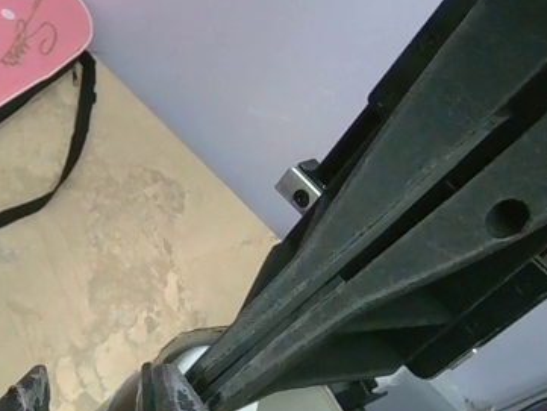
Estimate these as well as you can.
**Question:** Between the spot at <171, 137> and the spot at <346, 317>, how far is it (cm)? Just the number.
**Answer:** 76

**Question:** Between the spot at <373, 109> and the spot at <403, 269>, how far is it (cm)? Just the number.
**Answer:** 6

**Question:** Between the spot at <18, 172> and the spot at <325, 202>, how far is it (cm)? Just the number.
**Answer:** 56

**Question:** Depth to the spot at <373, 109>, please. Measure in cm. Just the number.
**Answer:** 20

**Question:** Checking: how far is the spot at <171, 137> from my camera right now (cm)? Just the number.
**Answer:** 88

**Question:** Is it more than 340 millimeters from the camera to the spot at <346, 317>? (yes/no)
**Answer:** No

